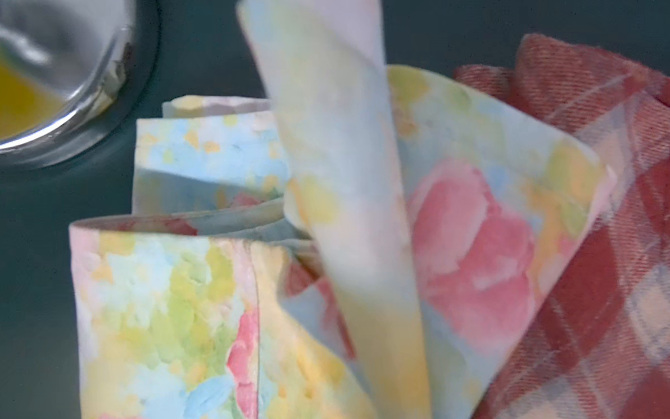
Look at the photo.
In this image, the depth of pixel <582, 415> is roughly 17.1 cm.
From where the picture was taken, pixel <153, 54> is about 24.5 cm away.
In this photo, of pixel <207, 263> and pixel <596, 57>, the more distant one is pixel <596, 57>.
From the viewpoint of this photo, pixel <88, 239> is 16.6 cm away.
